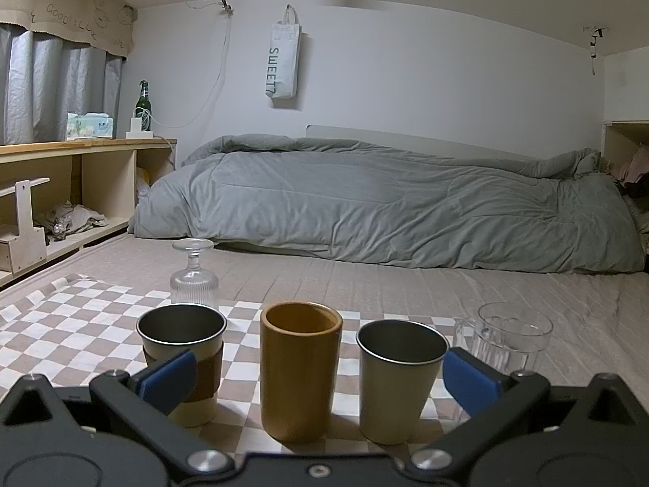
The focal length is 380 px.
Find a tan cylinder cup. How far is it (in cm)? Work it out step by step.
Pixel: (310, 359)
Opposite edges: (260, 369), (335, 375)
Size in pixels = sqrt((335 - 260)^2 + (375 - 369)^2) = 75 px
True size: about 6.6 cm
Distance from the camera = focal length * true size / size in pixels = 380 * 6.6 / 75 = 33.4 cm
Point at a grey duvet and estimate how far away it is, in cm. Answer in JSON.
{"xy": [318, 197], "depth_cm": 121.7}
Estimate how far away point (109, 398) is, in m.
0.072
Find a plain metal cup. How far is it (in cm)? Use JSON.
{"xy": [390, 410], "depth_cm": 32.0}
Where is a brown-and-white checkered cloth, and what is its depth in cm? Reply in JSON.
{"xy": [71, 331], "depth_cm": 46.1}
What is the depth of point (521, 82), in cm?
139.0
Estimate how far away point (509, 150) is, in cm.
147.5
